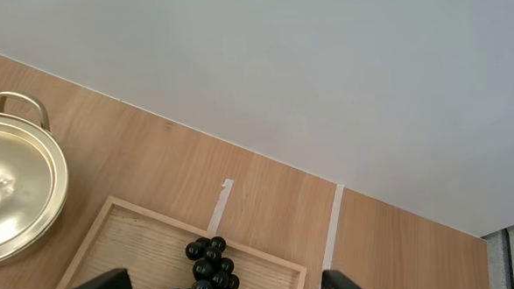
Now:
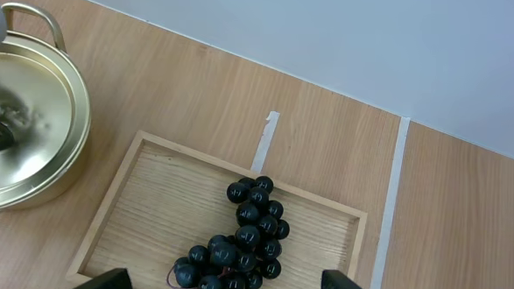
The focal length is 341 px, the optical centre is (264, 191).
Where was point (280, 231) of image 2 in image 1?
[231, 284]
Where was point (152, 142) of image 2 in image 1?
[121, 206]
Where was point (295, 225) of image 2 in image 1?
[245, 279]
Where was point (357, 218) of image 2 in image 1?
[298, 272]
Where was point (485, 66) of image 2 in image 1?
[393, 149]
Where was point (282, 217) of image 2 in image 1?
[233, 272]
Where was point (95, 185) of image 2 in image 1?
[65, 244]
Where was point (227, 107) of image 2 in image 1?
[188, 175]
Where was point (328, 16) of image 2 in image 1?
[272, 107]
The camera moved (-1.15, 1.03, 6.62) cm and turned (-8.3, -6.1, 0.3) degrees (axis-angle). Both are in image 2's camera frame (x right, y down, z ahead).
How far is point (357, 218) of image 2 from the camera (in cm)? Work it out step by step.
Match in image 1: (298, 272)
Lens distortion: small
Without the rotation = (298, 272) rotated by (8.3, 6.1, -0.3) degrees = (334, 222)
Parallax in x = 334 - 357 = -23 px
Pixels from centre = 334 - 264 = 70 px
Depth = (focal length × move right - pixels from centre × move ahead) / parallax = (341 × (-1.15) - 70 × 6.62) / (-23) = (-392.15 - 463.4) / (-23) = -855.55 / (-23) = 37.2 cm
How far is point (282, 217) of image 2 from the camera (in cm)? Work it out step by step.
Match in image 1: (233, 272)
Lens distortion: small
Without the rotation = (233, 272) rotated by (8.3, 6.1, -0.3) degrees = (270, 221)
Parallax in x = 270 - 282 = -12 px
Pixels from centre = 270 - 264 = 6 px
Depth = (focal length × move right - pixels from centre × move ahead) / parallax = (341 × (-1.15) - 6 × 6.62) / (-12) = (-392.15 - 39.72) / (-12) = -431.87 / (-12) = 36.0 cm
